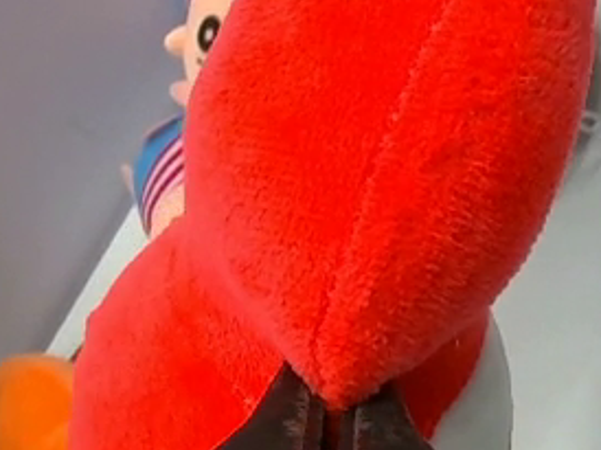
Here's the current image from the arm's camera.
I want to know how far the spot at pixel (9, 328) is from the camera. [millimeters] I'd estimate 674 mm.
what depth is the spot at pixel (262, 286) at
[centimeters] Looks like 12 cm.
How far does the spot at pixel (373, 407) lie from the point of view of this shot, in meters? Somewhere near 0.11 m.
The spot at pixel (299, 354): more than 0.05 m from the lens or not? Yes
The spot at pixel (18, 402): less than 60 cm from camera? Yes
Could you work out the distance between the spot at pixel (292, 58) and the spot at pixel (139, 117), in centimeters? Close to 55 cm.
